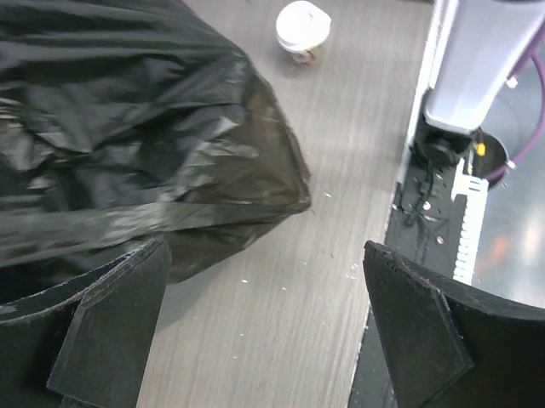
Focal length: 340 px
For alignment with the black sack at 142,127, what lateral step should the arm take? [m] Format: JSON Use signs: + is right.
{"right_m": -0.088}

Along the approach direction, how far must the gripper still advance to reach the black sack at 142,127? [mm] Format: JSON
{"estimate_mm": 111}

